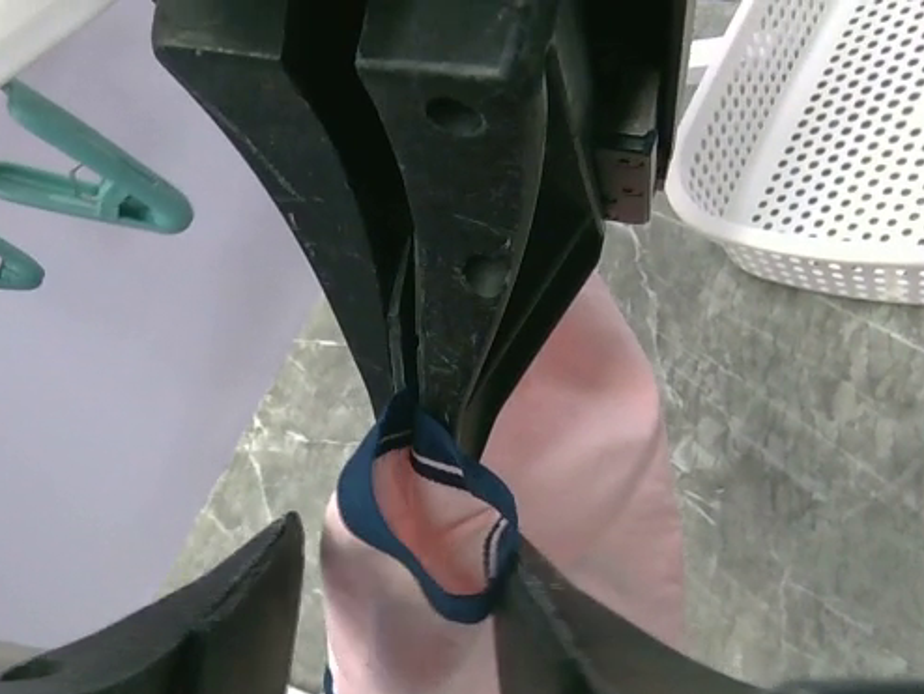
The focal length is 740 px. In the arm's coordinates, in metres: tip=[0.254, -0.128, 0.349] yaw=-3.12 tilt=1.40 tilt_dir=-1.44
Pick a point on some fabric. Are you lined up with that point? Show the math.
Fabric: at (425, 522)
Spot straight below the gripper: (396, 540)
Error right in the picture ~ 0.005 m
Error up in the picture ~ 0.004 m
Picture right, in the arm's axes = (cos(yaw), sin(yaw)) = (cos(-3.12), sin(-3.12)) = (-1.000, -0.022)
Picture up, in the arm's axes = (-sin(yaw), cos(yaw)) = (0.022, -1.000)
Move = error right * picture right + error up * picture up = 0.005 * (-1.000, -0.022) + 0.004 * (0.022, -1.000) = (-0.005, -0.004) m
New position = tip + move = (0.254, -0.128) + (-0.005, -0.004) = (0.249, -0.132) m
Length of the move = sqrt((-0.005)**2 + (-0.004)**2) = 0.006 m
Lined up (within 0.02 m)? 0.006 < 0.02, so yes
